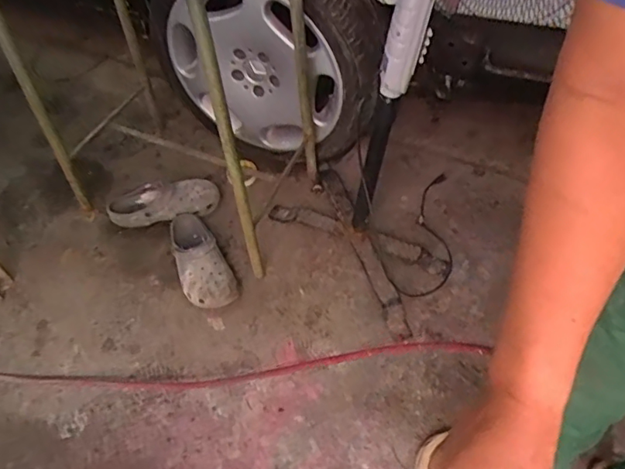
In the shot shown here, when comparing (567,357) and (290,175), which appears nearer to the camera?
(567,357)

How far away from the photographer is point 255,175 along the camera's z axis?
140.5 centimetres

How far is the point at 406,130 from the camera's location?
1587 millimetres

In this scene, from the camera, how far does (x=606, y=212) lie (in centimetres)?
37.3

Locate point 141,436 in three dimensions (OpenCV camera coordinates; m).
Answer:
(-0.352, 0.415, 1.102)

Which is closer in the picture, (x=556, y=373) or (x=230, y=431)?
(x=556, y=373)

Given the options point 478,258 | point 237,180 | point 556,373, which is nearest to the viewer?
point 556,373

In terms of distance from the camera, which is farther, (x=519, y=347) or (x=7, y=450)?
(x=7, y=450)

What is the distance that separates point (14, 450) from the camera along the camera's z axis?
1.098m

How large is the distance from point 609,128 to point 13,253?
1.313 m

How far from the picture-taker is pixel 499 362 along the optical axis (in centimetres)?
41.0

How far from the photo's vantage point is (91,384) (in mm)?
1158

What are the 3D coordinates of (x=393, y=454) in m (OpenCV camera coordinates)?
(0.165, 0.448, 1.089)

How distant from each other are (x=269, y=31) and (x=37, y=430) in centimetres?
107.0

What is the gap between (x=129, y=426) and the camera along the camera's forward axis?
111.5 cm

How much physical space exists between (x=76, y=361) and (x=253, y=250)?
465 millimetres

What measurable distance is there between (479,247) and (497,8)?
0.597m

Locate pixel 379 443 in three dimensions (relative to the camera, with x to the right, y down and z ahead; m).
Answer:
(0.136, 0.429, 1.095)

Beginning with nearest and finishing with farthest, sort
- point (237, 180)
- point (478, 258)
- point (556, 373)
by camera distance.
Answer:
1. point (556, 373)
2. point (237, 180)
3. point (478, 258)

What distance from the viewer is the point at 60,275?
1.288 m

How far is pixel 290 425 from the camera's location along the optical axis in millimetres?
1123

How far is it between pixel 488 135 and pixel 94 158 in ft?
3.791

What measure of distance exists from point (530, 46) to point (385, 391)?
843 mm
